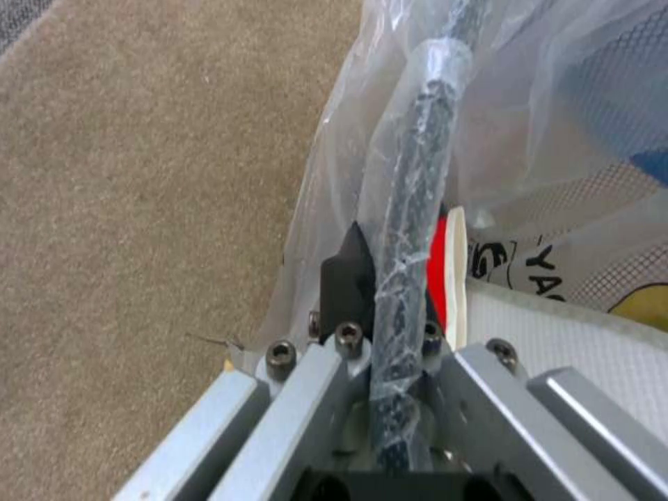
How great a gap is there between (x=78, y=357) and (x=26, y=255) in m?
0.078

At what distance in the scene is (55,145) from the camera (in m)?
0.304

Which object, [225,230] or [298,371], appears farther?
[225,230]

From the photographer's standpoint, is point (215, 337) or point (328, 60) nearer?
point (215, 337)

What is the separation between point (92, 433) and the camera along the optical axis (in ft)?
0.900

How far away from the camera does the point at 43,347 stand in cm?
27.5

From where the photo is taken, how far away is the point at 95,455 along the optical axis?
273 millimetres

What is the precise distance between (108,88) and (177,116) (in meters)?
0.067

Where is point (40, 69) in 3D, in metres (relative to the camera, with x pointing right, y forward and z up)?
(-0.275, 0.316, 0.127)

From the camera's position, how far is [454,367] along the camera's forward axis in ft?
0.294

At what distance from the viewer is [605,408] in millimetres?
73

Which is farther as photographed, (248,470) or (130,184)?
(130,184)

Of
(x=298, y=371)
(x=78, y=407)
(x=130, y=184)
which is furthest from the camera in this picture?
(x=130, y=184)

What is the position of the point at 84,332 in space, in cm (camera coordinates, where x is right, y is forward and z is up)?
(-21.0, 28.3, -5.2)

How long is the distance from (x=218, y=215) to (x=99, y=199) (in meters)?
0.103

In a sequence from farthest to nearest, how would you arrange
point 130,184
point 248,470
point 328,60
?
1. point 328,60
2. point 130,184
3. point 248,470

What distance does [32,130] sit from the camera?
303mm

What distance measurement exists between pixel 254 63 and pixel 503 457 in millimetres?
375

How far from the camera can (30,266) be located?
0.925 ft

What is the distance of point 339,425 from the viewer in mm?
92

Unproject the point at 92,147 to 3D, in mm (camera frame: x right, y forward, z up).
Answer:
(-223, 311, 71)

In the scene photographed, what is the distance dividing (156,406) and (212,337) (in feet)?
0.202

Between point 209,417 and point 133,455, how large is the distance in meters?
0.268
